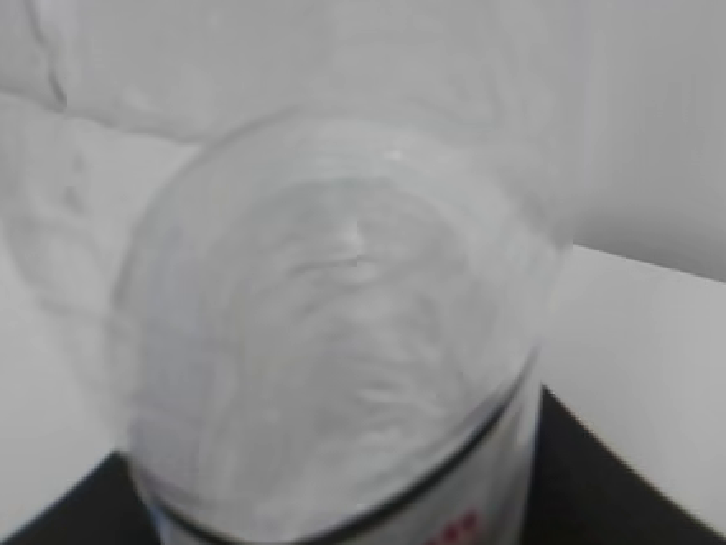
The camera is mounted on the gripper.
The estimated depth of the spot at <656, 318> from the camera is 11.1 inches.
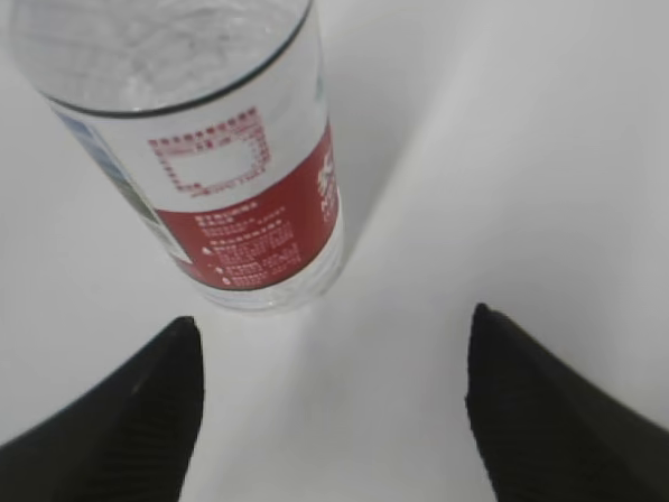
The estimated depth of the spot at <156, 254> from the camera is 9.3 inches.
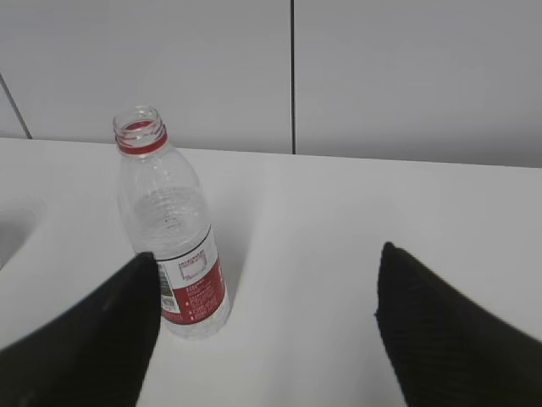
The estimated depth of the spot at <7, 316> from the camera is 16.2 inches.
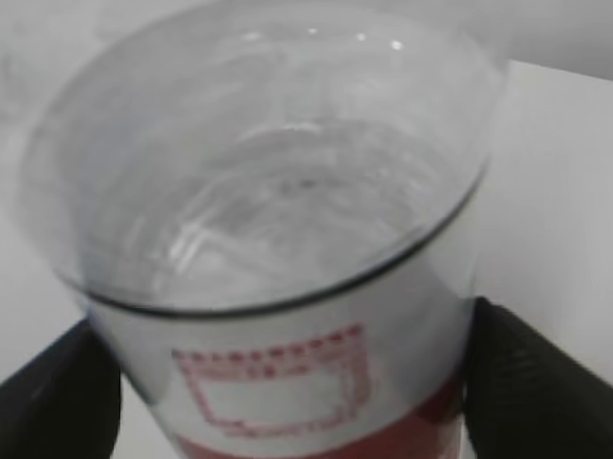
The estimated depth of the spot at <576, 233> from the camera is 8.5 inches.
